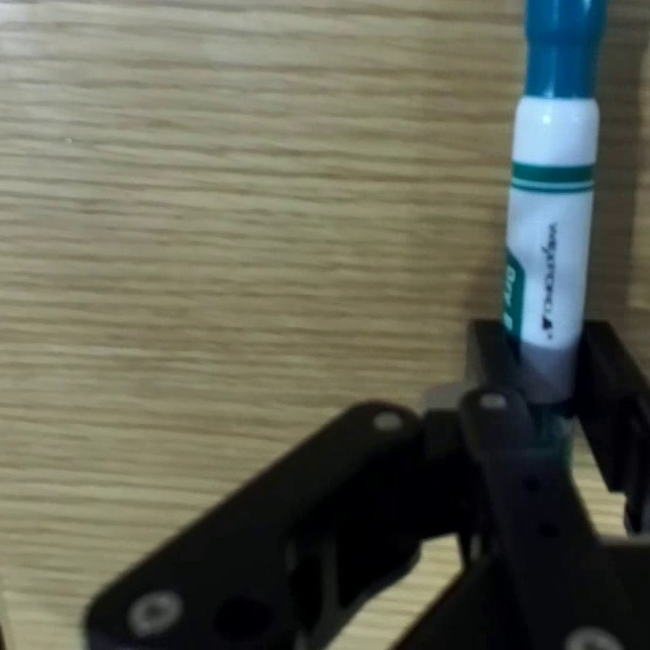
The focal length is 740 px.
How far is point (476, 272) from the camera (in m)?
0.19
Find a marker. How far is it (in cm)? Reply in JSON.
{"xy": [556, 217], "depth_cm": 14.9}
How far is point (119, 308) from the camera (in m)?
0.20
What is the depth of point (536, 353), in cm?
15.7
